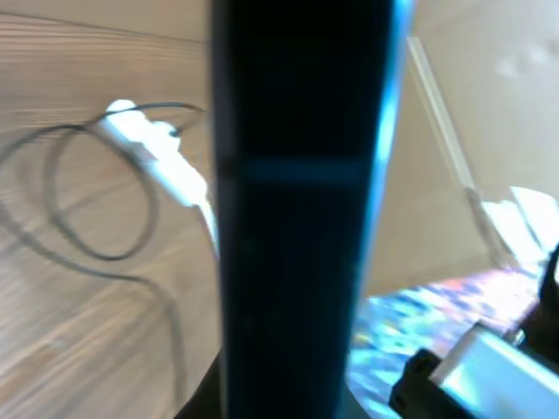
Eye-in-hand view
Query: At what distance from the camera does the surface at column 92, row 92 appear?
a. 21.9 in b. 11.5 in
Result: a
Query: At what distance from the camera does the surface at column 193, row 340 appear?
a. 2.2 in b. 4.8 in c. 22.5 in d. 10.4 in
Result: c
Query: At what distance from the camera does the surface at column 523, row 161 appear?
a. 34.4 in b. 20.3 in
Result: a
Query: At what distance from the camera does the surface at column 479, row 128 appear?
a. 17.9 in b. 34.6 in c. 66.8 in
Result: b
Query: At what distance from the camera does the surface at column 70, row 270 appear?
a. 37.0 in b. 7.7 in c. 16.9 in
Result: c
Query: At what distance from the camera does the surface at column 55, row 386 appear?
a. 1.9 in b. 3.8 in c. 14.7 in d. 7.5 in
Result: c
